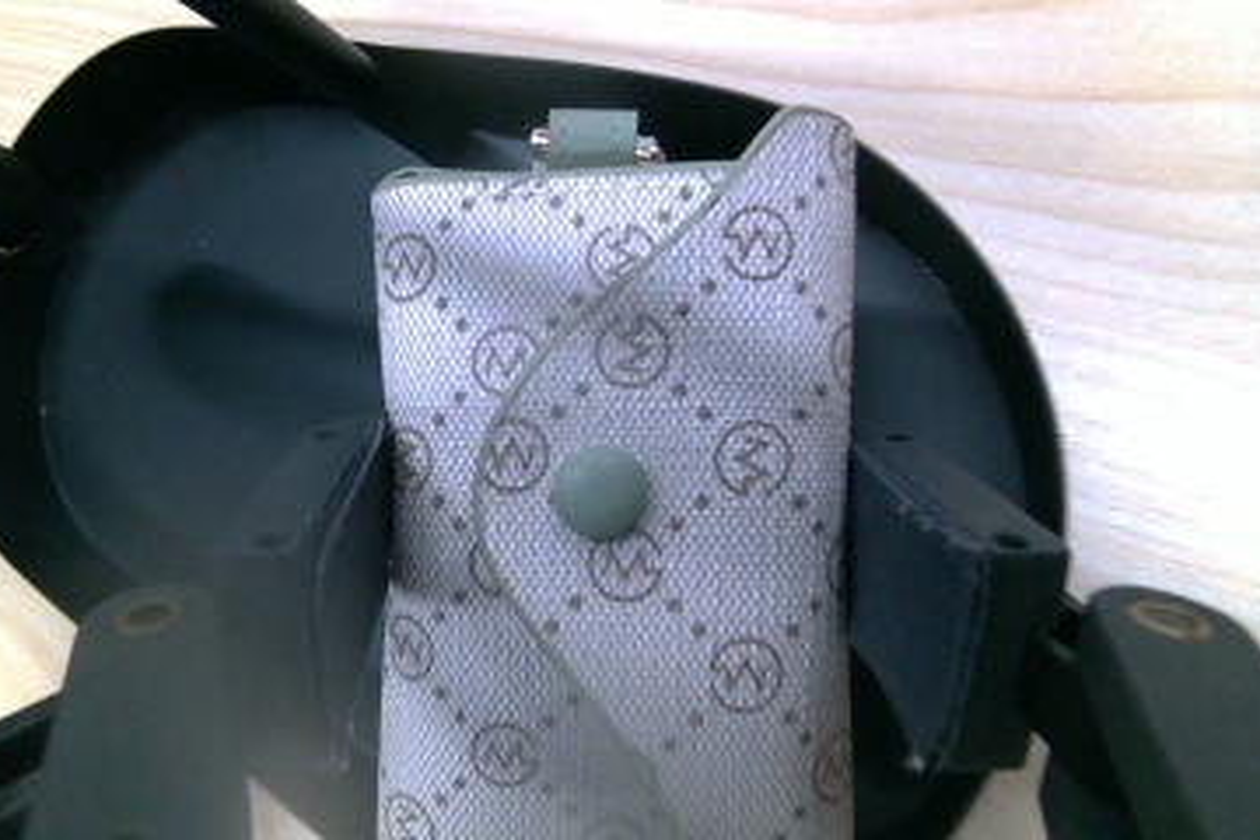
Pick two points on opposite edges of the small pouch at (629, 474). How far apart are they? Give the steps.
Real span ≈ 5.1 cm
Edge pixels: (397, 474), (841, 474)
Span in pixels = 841 − 397 = 444 px
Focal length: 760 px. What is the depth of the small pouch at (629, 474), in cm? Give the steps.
Depth = focal length × real span ÷ span in pixels = 760 × 5.1 ÷ 444 = 8.7 cm
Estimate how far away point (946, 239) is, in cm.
11.3
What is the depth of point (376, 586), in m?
0.087
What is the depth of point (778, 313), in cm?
8.1
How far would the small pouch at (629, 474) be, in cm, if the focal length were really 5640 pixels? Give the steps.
Depth = focal length × real span ÷ span in pixels = 5640 × 5.1 ÷ 444 = 64.8 cm
